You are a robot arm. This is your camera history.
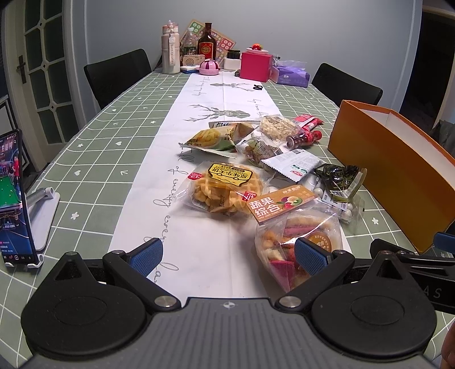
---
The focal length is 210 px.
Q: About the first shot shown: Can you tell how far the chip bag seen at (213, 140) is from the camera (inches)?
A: Maybe 12.7 inches.
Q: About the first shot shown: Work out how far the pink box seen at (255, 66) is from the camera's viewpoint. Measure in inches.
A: Looks like 30.1 inches.
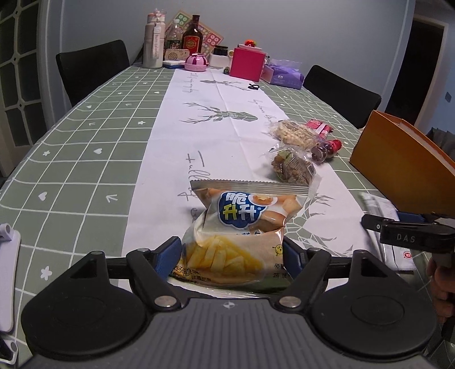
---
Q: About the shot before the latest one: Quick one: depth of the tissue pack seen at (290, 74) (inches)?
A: The camera is 30.5 inches from the tissue pack seen at (290, 74).
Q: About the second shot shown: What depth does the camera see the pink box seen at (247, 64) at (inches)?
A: Maybe 27.3 inches.
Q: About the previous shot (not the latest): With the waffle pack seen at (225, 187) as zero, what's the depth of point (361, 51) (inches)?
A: It's 25.6 inches deeper.
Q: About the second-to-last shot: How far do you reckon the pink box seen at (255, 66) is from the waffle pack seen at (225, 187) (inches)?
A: Close to 28.8 inches.
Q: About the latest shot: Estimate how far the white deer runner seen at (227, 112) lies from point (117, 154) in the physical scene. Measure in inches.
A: It comes to 9.8 inches.
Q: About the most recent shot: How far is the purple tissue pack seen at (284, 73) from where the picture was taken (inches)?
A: Somewhere near 28.4 inches.
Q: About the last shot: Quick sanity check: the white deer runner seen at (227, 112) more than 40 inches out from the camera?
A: No.
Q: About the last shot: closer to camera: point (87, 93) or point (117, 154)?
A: Pretty sure it's point (117, 154).
